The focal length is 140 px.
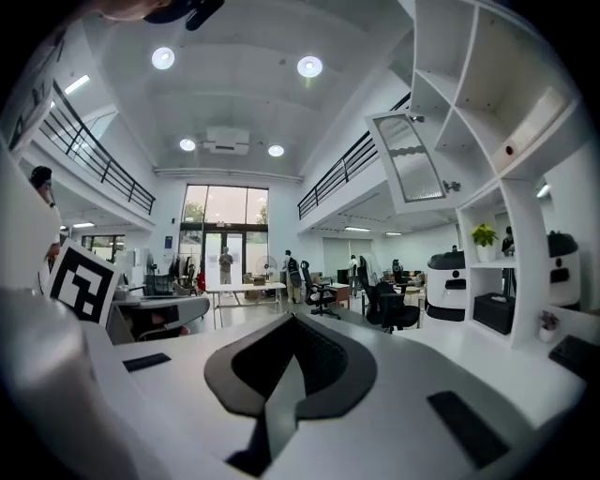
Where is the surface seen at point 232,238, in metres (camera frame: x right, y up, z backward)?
(-2.403, 0.279, -5.021)

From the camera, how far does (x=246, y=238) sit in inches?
204.89

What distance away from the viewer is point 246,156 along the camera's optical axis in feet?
15.748

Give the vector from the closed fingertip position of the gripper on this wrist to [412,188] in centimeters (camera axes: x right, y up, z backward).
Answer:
(53.0, 31.0, -39.8)

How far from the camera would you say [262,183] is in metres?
5.547

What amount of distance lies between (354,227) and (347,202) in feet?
7.721

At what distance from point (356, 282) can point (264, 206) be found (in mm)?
4675

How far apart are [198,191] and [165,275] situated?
10.902 feet

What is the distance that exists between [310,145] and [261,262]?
4693 millimetres

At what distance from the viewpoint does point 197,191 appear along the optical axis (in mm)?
4715

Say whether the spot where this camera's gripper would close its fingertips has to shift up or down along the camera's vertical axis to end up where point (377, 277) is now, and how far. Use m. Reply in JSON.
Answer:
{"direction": "down", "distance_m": 0.335}

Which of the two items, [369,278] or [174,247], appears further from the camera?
[174,247]

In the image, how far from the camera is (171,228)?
3.957m

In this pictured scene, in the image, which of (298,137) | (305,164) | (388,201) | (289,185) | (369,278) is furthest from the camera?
(289,185)

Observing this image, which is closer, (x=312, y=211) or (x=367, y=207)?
(x=367, y=207)

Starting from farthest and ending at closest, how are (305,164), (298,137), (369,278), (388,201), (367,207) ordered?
(305,164) > (298,137) > (367,207) > (388,201) > (369,278)

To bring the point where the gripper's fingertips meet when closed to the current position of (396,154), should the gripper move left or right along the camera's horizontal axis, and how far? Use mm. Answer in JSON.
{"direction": "right", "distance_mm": 501}

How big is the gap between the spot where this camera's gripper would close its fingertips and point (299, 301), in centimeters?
401.4

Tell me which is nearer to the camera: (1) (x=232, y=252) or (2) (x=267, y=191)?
(1) (x=232, y=252)

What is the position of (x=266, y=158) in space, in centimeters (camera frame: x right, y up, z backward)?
(-120.6, 354.9, -516.7)

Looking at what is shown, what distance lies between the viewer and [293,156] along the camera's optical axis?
5.266 metres

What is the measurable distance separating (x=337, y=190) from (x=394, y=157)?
2938 mm

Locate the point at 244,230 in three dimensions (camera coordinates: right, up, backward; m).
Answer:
(-1.996, 0.608, -5.219)

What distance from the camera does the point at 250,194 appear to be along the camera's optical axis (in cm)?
552.0

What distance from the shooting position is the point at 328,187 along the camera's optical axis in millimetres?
3914

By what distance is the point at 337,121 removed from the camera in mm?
3217

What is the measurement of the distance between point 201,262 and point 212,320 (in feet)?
9.017
